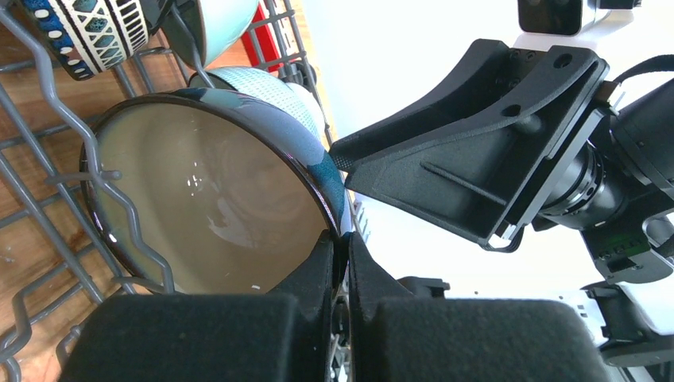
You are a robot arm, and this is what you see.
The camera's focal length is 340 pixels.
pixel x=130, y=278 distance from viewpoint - 18.2 centimetres
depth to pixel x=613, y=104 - 15.4 centimetres
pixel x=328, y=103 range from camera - 66.1 centimetres
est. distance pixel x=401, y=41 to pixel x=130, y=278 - 56.7 centimetres
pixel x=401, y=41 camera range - 60.2 centimetres
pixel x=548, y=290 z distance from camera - 74.3 centimetres
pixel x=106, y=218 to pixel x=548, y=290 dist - 83.0 centimetres
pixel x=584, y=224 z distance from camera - 23.0 centimetres
